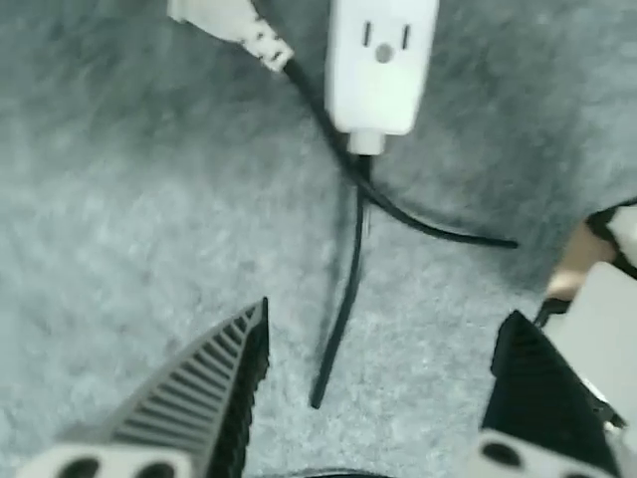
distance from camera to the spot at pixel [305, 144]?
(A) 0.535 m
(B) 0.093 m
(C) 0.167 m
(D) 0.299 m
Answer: C
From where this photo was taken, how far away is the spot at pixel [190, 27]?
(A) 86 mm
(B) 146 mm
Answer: B
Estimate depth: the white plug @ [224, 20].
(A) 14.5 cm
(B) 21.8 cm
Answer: A
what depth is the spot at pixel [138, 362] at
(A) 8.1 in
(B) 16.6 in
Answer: A
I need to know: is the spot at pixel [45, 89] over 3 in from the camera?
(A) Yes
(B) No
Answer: A
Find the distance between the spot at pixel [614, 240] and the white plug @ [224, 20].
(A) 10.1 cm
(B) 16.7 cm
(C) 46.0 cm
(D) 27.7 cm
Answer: B
